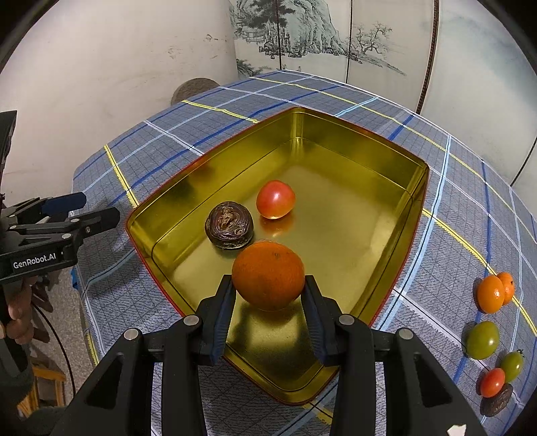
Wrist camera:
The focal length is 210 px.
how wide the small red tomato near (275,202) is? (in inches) 1.3
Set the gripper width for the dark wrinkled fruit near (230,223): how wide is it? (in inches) 1.6
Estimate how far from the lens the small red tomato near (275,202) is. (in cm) 16.6
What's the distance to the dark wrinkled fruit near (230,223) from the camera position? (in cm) 15.6
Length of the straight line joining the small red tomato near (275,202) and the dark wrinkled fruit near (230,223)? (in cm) 4.0
